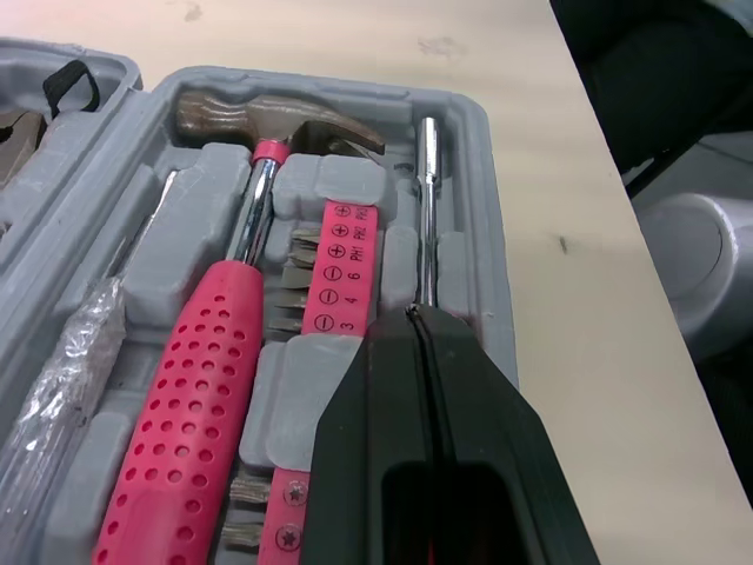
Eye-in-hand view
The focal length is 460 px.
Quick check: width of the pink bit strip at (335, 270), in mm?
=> roughly 15 mm
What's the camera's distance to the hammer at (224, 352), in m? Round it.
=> roughly 0.10 m
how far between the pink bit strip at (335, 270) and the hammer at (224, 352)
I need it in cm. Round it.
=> roughly 3 cm
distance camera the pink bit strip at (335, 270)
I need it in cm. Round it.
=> roughly 11 cm
